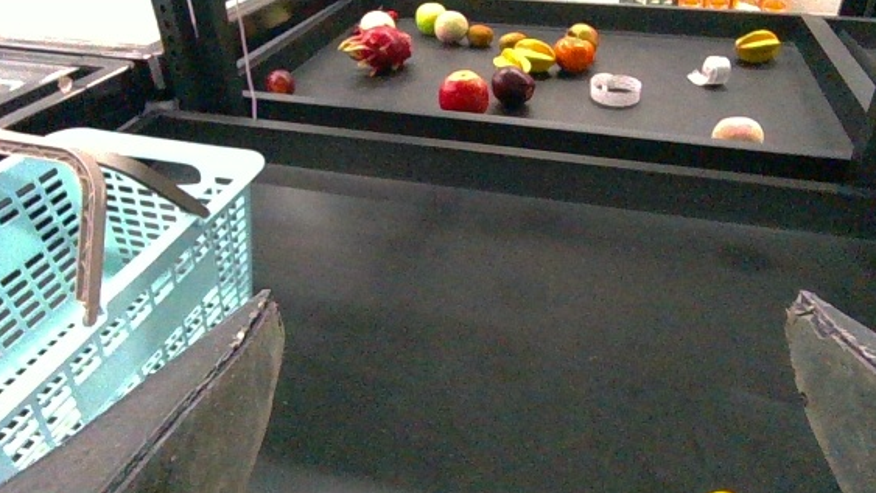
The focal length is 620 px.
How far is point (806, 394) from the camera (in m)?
0.092
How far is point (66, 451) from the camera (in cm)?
6.4
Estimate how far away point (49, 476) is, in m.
0.063
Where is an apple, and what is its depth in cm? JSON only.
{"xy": [462, 92], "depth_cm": 114.6}
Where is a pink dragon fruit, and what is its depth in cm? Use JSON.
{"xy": [380, 48], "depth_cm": 131.4}
